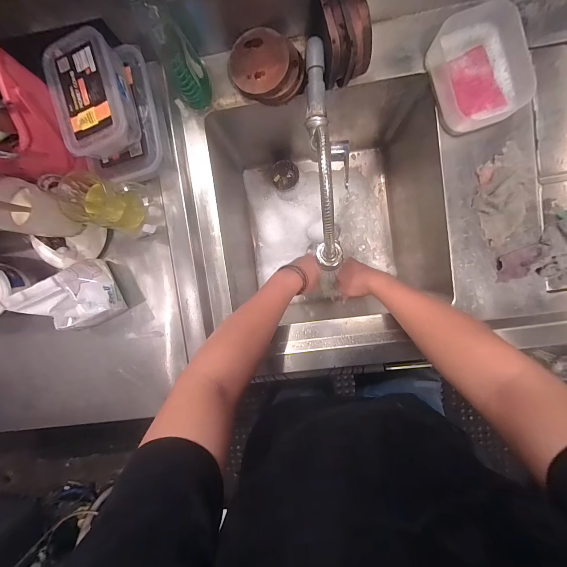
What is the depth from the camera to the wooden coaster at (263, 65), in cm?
45.1
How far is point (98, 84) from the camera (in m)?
0.40
